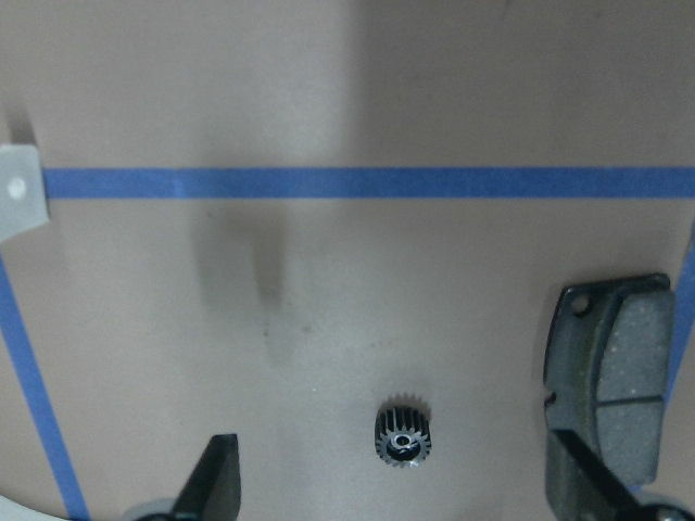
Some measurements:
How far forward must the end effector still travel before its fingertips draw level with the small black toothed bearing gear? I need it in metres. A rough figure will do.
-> 0.03 m.
